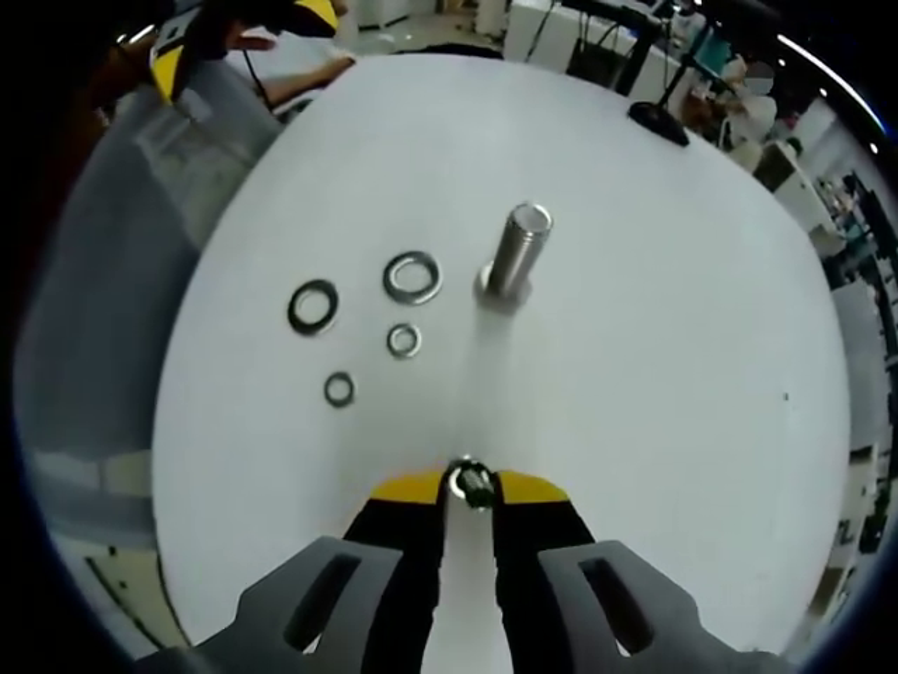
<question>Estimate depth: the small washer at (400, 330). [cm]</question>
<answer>15.9</answer>
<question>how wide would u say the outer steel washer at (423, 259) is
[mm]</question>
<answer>34</answer>
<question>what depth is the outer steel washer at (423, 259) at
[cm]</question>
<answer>17.2</answer>
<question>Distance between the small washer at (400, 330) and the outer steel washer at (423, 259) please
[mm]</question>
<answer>47</answer>
